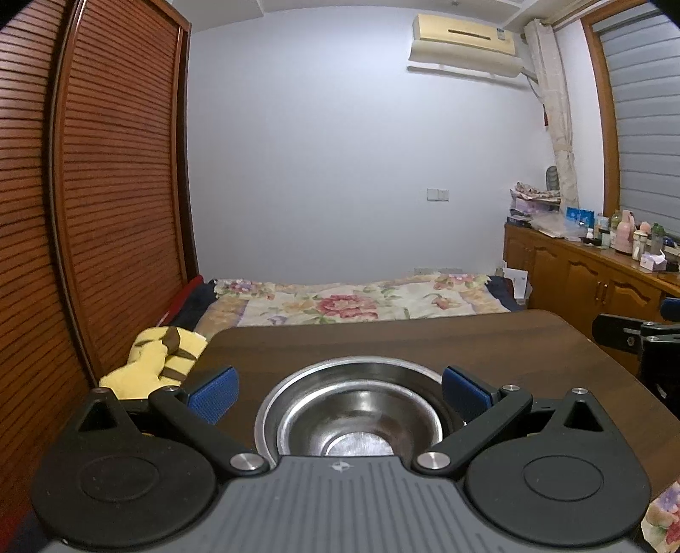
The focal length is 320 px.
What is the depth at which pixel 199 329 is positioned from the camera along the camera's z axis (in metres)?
1.080

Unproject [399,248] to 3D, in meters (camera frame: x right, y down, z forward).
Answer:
(0.416, -0.352, 2.336)

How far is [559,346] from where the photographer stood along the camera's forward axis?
45.1 centimetres

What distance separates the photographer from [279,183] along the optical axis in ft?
7.082

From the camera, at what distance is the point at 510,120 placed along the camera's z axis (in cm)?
198.3

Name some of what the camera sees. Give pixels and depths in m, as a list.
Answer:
- floral blanket (352,304): 1.374 m
- yellow striped cloth (157,357): 0.559 m
- air conditioner (463,41): 1.626 m
- steel bowl (355,418): 0.278 m

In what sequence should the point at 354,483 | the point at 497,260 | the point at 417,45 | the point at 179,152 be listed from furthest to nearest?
the point at 497,260 → the point at 417,45 → the point at 179,152 → the point at 354,483

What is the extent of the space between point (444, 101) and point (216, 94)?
5.659 ft

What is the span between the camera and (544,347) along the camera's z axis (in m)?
0.454

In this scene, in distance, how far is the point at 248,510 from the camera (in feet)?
0.150

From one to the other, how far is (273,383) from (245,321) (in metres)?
0.844

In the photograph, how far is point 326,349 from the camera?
1.631 feet

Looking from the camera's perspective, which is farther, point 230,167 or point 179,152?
point 230,167

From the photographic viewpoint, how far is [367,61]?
1861 mm

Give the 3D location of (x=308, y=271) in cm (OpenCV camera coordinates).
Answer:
(-26.5, -18.1, 238.2)

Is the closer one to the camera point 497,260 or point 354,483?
point 354,483

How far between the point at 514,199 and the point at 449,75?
1.091 metres

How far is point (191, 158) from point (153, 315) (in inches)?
62.53
